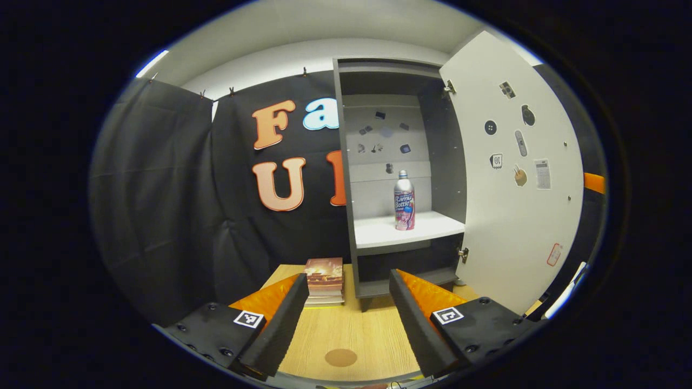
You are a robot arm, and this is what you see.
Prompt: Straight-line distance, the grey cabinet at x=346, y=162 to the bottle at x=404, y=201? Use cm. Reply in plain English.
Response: That's roughly 21.9 centimeters.

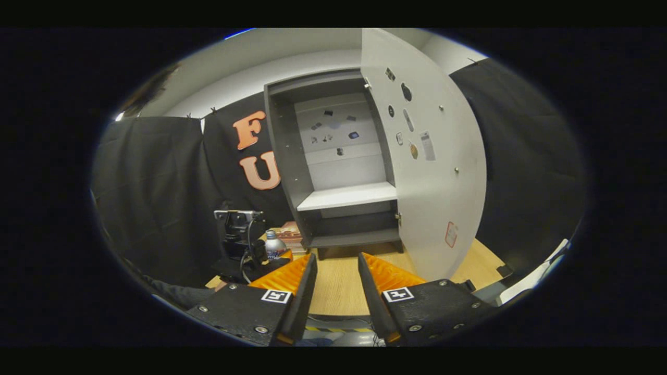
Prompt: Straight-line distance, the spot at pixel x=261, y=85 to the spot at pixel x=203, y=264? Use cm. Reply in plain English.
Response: That's roughly 150.6 centimeters.

